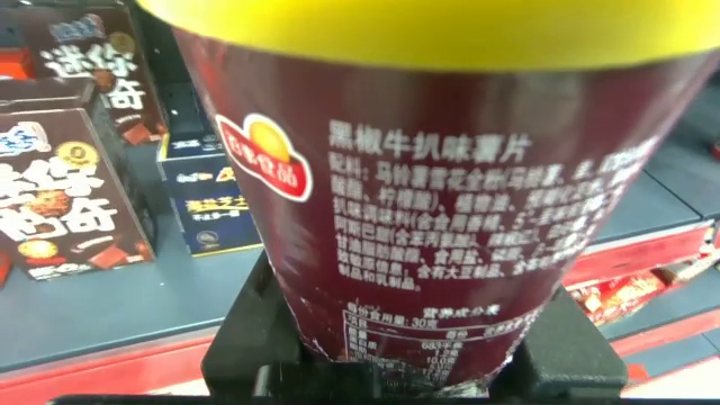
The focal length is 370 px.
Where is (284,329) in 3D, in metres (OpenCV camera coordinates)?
(-0.016, 0.026, 0.080)

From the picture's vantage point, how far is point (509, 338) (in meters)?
0.065

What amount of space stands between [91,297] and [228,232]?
112mm

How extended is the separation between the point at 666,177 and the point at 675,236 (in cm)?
12.1

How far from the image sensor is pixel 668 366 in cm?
108.3

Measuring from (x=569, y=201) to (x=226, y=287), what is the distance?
300 millimetres

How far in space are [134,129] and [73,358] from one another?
24.1cm

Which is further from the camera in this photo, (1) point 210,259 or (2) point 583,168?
(1) point 210,259

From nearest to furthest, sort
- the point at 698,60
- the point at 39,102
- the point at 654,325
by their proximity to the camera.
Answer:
the point at 698,60 → the point at 39,102 → the point at 654,325

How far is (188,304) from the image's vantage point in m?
0.288

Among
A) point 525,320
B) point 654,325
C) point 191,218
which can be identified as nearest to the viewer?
point 525,320

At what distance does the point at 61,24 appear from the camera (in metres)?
0.310

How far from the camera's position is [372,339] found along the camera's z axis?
64 millimetres

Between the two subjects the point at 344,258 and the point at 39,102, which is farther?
the point at 39,102

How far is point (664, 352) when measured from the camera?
42.48 inches

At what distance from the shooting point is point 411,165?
0.037 meters

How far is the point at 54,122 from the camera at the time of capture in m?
0.207

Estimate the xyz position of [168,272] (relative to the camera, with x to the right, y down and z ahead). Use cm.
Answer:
(-15.8, 5.4, 30.4)

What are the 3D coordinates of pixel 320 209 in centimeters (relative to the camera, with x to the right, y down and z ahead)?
(-0.5, 0.0, 4.6)

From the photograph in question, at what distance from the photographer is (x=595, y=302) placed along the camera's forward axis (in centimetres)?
68.4

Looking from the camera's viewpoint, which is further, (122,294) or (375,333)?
(122,294)

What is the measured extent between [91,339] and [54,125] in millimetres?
152

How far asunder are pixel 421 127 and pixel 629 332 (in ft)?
3.071
